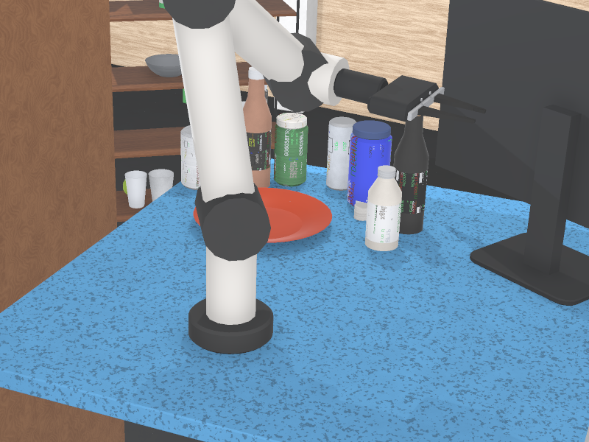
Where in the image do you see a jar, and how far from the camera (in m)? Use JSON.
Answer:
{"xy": [367, 157], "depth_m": 1.991}

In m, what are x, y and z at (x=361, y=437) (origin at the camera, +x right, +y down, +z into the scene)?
(0.084, 0.270, 1.376)

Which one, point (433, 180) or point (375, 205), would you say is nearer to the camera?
point (375, 205)

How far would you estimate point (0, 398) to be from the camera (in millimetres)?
2169

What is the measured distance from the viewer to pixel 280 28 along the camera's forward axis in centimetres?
152.0

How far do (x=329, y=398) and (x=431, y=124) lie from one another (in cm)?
370.0

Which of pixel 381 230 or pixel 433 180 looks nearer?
pixel 381 230

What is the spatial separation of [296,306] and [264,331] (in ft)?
0.443

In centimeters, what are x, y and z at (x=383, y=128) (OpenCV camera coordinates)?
(16.2, -16.7, 199.6)

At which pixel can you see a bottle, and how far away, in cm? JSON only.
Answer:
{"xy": [258, 129], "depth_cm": 206.0}

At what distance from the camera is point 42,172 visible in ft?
7.108

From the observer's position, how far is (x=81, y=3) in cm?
219.0

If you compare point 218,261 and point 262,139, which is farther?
point 262,139

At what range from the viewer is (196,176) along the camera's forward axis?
208.4cm

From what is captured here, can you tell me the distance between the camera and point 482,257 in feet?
6.047

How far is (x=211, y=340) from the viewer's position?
154.2 centimetres

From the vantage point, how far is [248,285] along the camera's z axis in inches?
60.70

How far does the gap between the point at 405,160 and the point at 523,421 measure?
0.603m

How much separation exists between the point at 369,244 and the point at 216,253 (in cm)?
45.9
